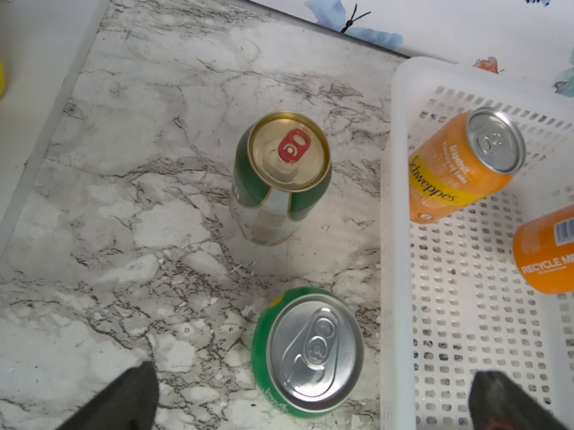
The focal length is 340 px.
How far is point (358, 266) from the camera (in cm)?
32.2
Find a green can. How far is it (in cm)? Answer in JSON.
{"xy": [306, 349], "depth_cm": 17.6}
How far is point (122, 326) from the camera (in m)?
0.255
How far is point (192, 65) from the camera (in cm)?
34.7
